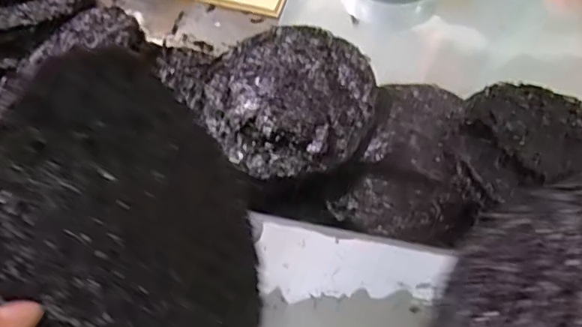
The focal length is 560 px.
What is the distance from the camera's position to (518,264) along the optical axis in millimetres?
328

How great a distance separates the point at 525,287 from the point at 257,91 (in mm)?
370

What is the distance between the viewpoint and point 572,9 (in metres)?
0.999

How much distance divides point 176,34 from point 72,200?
0.710 meters

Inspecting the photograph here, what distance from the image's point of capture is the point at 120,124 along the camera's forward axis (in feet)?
0.958

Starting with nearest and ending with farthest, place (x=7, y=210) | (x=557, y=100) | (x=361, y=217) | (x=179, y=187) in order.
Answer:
(x=7, y=210) → (x=179, y=187) → (x=361, y=217) → (x=557, y=100)

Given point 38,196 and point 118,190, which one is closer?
point 38,196

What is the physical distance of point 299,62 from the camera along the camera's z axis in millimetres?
645

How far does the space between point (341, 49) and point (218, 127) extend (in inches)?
6.65

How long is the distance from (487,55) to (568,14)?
8.64 inches

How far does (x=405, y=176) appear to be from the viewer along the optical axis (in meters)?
0.581

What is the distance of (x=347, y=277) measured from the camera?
48.0cm

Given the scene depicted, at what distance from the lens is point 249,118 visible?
602mm

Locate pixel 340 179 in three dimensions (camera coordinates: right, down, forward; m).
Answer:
(0.051, 0.017, 0.580)

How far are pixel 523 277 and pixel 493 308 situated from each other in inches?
1.01

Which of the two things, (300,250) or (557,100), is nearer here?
(300,250)

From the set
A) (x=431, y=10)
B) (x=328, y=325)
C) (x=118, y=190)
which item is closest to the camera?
(x=118, y=190)

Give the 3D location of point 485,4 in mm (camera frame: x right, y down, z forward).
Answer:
(374, -306, 1074)

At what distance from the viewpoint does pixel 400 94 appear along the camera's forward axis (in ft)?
2.177

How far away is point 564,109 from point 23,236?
57.3 centimetres

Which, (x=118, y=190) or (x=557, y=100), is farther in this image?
(x=557, y=100)

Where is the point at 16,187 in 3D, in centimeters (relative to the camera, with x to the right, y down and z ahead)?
(-11.7, 1.0, 23.9)

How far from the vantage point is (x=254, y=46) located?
66.6cm
